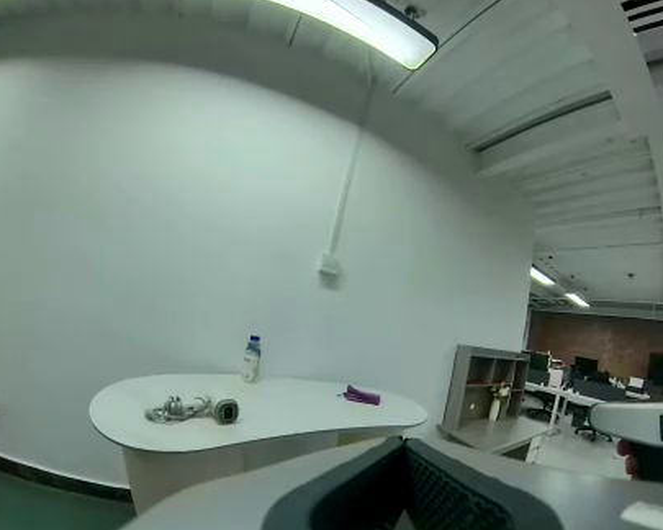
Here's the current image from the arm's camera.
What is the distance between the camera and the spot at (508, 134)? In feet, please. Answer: 4.9 ft
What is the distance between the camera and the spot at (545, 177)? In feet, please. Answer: 5.6 ft
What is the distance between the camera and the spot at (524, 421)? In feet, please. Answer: 4.6 ft
